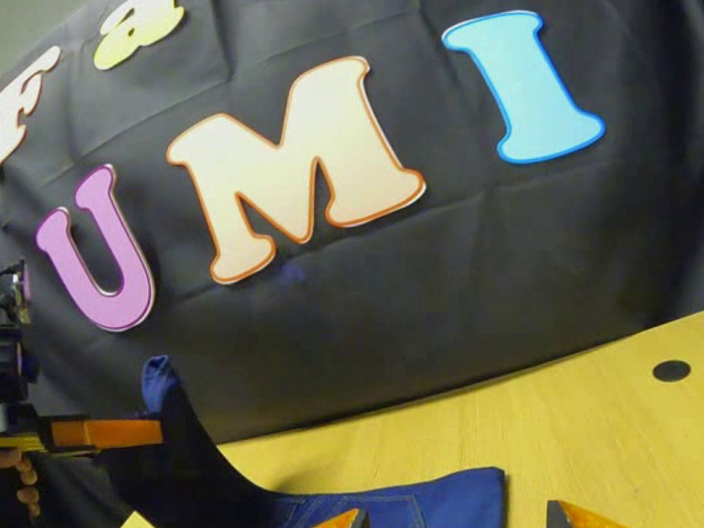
distance camera to the table at <658, 453>: 30 cm
camera range to the black cloth wall at <423, 284>: 62 cm
pixel <447, 128> distance from viewpoint: 59 cm
pixel <304, 166> camera range: 63 cm
closest between pixel <621, 489> and pixel <212, 344>: Pixel <621, 489>
pixel <128, 413> depth from viewpoint: 80 cm
